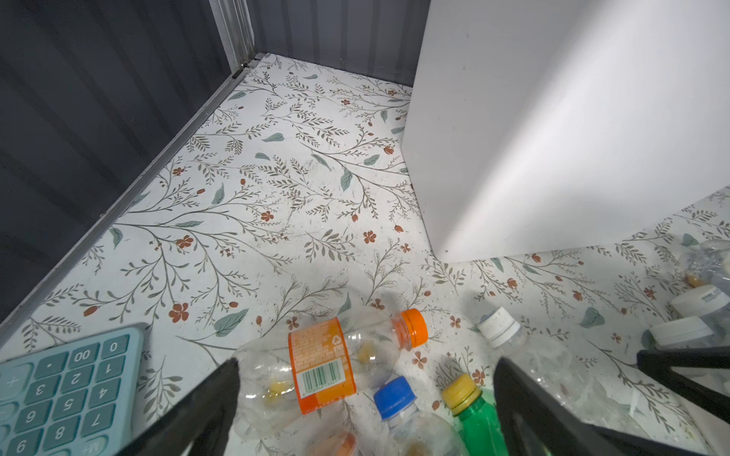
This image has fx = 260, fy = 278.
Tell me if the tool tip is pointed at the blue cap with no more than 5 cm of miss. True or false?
false

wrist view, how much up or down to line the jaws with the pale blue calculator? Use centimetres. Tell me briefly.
10.3 cm down relative to the gripper axis.

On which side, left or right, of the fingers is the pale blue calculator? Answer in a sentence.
I'm going with left.

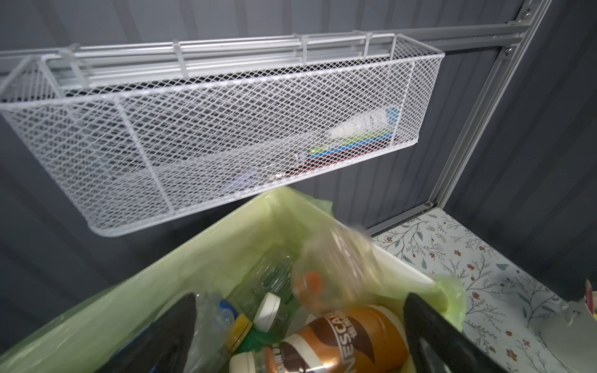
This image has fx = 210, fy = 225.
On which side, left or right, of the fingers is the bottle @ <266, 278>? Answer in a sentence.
I'm going with left.

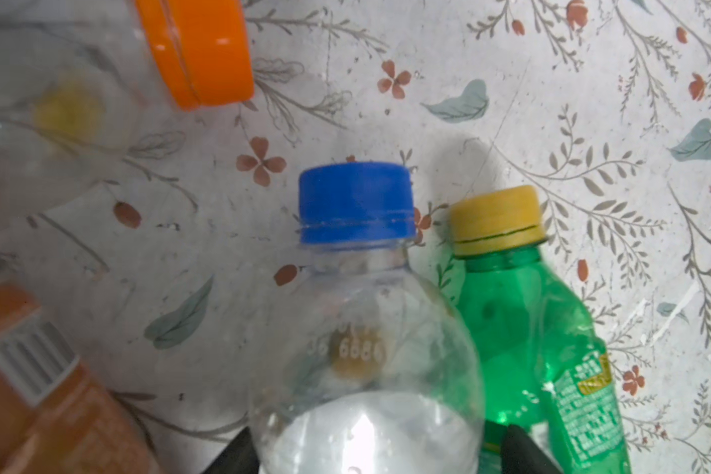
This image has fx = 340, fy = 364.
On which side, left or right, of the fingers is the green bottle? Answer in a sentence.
I'm going with right.

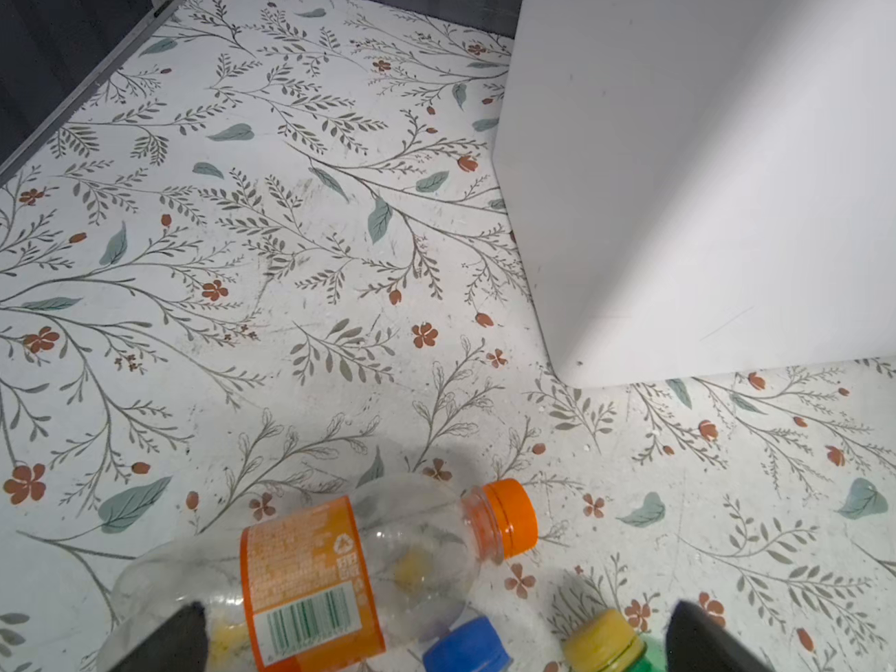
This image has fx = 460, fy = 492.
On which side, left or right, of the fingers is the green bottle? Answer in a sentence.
I'm going with right.

